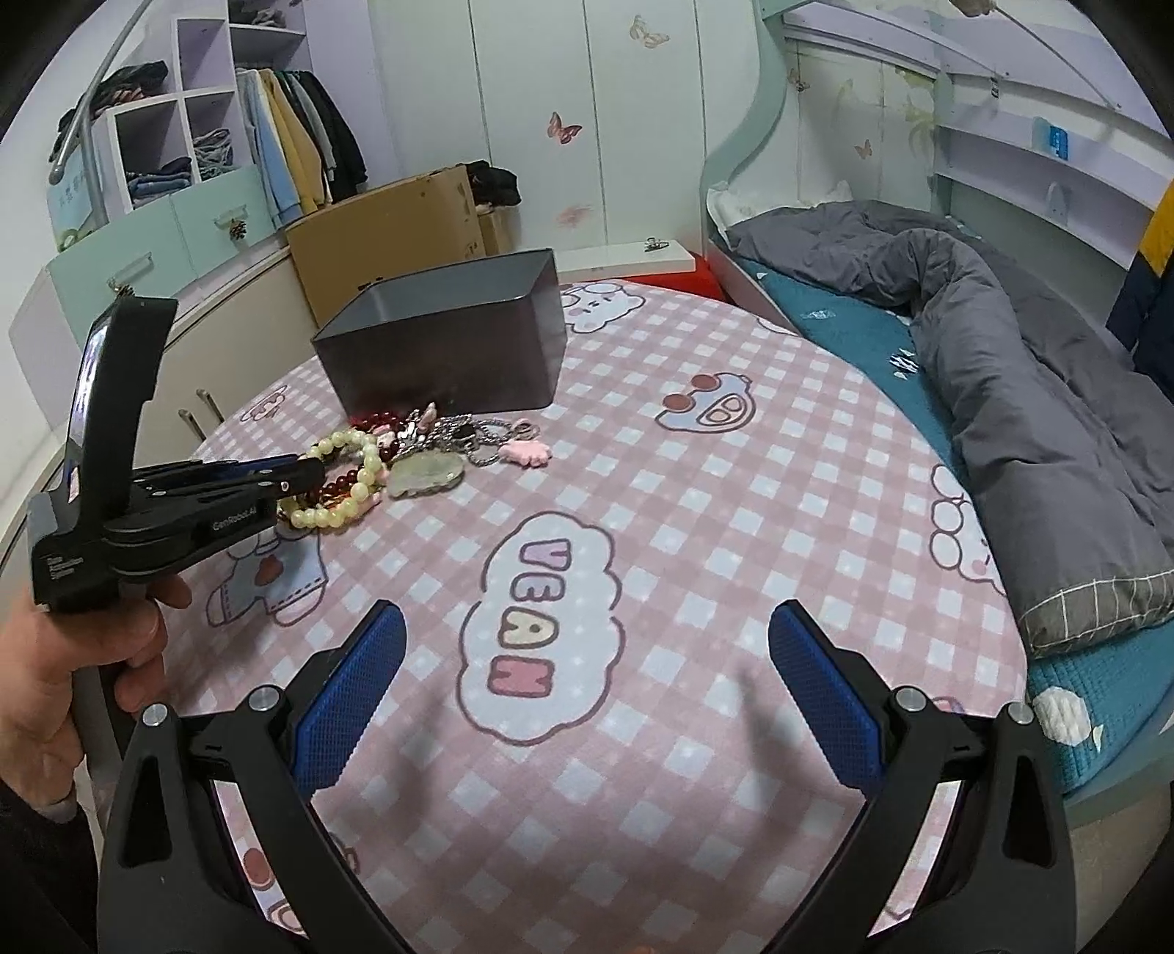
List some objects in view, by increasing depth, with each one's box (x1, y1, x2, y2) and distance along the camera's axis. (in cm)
- pink charm: [499, 440, 552, 467], 21.9 cm
- black box: [313, 250, 566, 418], 22.6 cm
- silver chain: [391, 411, 541, 467], 23.9 cm
- cardboard box: [285, 166, 485, 327], 88.5 cm
- black hanging garment: [295, 71, 368, 202], 113.3 cm
- cardboard box: [478, 208, 515, 256], 128.4 cm

